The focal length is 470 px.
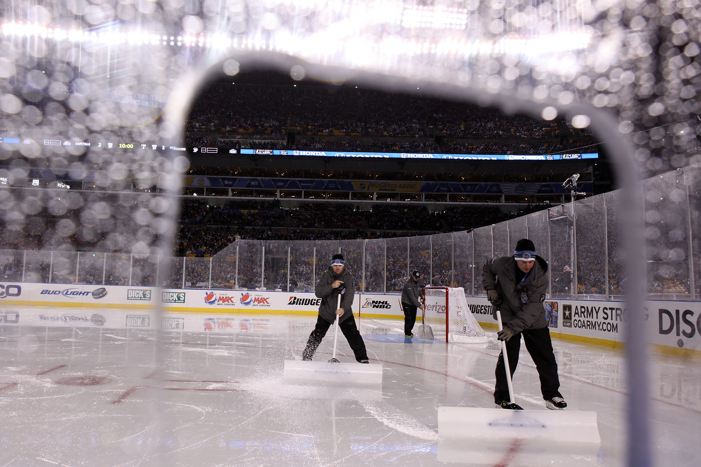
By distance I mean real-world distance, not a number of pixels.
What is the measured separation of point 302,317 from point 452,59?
55.2ft

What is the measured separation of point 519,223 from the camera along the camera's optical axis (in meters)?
13.7

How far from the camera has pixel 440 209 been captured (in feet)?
127

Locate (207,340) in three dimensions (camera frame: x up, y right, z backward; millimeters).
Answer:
(-2186, -2908, -9508)

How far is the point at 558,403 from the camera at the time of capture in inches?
159

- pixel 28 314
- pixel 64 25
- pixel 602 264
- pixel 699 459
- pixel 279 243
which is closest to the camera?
pixel 699 459

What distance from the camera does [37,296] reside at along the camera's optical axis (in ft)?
63.1

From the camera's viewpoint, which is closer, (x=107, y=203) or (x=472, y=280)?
(x=472, y=280)

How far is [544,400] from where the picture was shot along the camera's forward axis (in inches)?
188

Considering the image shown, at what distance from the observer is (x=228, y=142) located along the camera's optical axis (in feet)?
118

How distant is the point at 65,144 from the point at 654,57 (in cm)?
3648

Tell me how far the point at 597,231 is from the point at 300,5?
10.3m

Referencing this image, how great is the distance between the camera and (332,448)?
125 inches

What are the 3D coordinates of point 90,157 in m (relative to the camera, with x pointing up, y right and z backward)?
(5.72, -19.42, -34.84)

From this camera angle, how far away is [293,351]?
27.0 feet

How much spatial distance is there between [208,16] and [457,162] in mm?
34223

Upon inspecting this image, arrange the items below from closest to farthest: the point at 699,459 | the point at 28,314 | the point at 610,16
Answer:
the point at 699,459 < the point at 610,16 < the point at 28,314

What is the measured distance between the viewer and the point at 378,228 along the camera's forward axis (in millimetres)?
36344

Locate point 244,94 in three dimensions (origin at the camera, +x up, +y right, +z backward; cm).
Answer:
(1223, -936, -4109)

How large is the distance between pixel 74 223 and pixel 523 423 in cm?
3778

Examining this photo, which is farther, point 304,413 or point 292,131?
point 292,131

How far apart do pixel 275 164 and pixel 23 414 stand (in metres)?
33.0
